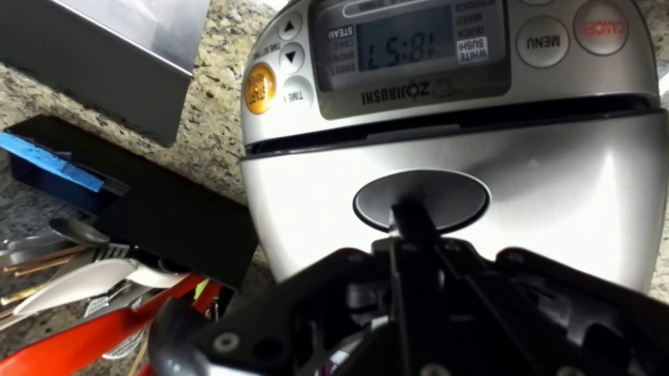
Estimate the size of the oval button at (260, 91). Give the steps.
Physical size ≈ 2.5 cm
Opposite edges: (260, 63), (260, 113)
Size in the image = 113 − 63 = 50 px
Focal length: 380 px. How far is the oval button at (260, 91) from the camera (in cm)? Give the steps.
Distance = focal length × physical size / size in the image = 380 × 2.5 / 50 = 19.0 cm
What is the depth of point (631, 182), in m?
0.161
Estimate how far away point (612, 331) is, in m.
0.098
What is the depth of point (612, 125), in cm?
15.1
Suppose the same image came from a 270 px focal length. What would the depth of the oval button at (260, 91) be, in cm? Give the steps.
Distance = focal length × physical size / size in the image = 270 × 2.5 / 50 = 13.5 cm
